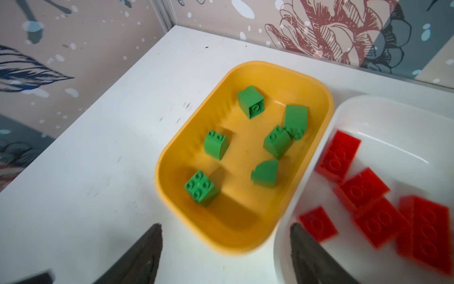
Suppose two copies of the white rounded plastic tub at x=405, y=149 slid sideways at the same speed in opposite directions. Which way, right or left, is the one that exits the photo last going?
left
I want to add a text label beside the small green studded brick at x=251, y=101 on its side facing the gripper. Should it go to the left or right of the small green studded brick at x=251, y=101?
left
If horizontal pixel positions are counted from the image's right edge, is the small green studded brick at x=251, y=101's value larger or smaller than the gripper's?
smaller
